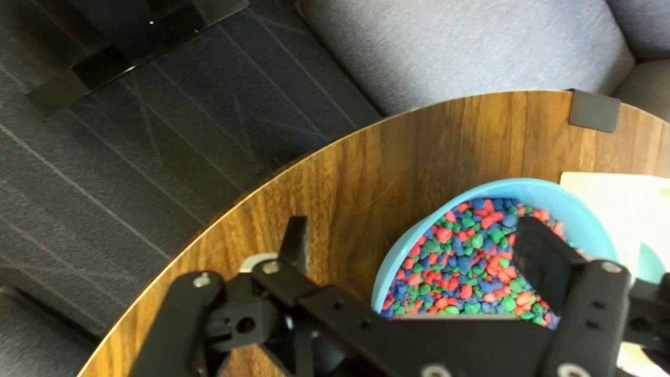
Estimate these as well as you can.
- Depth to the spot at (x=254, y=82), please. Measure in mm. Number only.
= 1194
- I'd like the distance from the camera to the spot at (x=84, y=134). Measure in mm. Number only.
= 1063
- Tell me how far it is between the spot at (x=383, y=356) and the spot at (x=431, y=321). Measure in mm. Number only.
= 27
